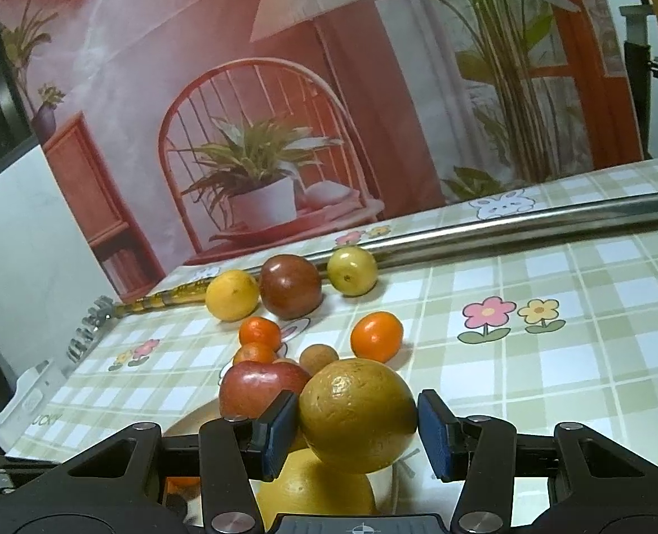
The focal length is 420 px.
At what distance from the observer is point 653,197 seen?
0.292 meters

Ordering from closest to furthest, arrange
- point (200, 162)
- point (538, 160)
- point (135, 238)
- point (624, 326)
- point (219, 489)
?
point (219, 489) < point (624, 326) < point (538, 160) < point (200, 162) < point (135, 238)

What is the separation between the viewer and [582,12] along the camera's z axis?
509 mm

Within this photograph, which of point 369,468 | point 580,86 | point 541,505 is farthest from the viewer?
point 580,86

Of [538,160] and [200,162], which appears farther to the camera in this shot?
[200,162]

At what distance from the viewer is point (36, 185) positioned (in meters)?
1.206

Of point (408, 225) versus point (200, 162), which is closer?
point (408, 225)

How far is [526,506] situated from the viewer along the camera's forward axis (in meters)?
0.155

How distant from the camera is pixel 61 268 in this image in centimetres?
131.0

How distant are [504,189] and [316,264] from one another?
42.1cm

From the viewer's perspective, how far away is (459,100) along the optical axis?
64.7 centimetres

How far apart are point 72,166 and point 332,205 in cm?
64.9

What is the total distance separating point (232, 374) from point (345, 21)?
2.018 ft

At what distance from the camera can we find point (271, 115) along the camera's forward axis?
73.3 centimetres

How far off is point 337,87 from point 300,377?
585 mm

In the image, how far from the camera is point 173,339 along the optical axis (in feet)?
1.609

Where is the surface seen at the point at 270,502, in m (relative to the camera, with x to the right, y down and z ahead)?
(-0.026, 0.099, 0.158)

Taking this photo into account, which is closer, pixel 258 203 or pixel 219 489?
pixel 219 489

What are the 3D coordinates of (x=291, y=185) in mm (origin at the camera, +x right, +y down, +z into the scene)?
(-72, -155, 794)

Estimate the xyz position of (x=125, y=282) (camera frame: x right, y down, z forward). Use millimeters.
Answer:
(-524, 31, 1001)

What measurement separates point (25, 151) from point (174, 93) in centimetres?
86.9

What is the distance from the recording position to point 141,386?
417mm

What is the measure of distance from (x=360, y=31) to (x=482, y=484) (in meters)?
0.709
